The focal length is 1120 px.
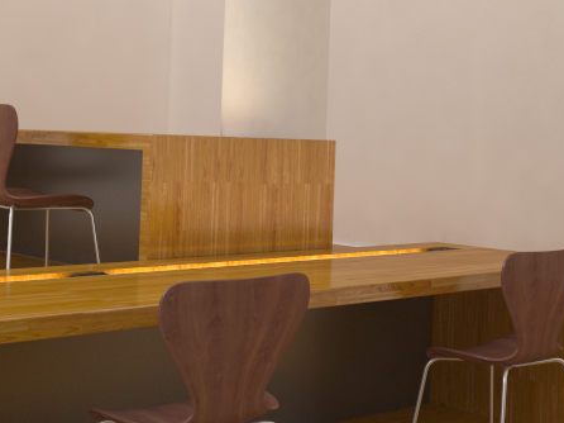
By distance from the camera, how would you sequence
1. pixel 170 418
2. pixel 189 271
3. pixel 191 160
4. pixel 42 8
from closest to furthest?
pixel 170 418, pixel 189 271, pixel 191 160, pixel 42 8

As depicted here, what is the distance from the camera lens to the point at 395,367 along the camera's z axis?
416 cm

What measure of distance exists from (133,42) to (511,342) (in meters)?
4.82

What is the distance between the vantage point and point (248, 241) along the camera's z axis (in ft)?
12.3

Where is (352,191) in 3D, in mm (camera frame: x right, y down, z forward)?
(405, -113, 6482)

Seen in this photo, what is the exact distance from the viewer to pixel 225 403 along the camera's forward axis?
2.42 m

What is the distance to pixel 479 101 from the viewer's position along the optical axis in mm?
5726

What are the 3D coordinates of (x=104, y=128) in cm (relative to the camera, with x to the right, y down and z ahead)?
(-116, -55, 758)

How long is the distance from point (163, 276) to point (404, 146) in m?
3.26

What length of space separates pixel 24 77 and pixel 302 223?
12.5 ft

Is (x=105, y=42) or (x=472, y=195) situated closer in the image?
(x=472, y=195)

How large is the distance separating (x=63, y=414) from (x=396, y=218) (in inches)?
126

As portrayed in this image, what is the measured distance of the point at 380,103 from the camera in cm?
629

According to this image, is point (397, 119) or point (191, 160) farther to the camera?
point (397, 119)

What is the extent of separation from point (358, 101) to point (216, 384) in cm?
420

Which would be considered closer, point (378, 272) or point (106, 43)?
point (378, 272)

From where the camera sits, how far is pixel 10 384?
319 cm

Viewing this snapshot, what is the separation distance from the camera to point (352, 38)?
6458mm

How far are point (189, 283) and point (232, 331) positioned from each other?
0.15m

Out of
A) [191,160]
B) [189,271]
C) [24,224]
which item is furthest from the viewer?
[24,224]

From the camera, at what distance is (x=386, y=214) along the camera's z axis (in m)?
6.27

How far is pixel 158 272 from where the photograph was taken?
10.4 feet

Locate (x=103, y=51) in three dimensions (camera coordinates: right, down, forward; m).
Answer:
(-1.17, -1.06, 7.52)
